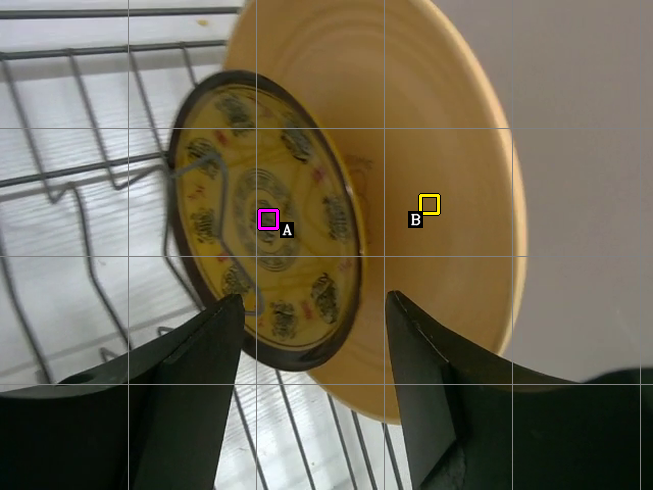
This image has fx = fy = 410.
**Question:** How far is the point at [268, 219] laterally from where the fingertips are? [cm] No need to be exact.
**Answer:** 3 left

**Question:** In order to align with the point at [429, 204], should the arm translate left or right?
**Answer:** right

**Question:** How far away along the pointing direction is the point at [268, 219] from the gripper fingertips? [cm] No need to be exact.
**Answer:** 7

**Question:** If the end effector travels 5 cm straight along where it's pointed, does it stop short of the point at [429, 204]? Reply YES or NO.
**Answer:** NO.

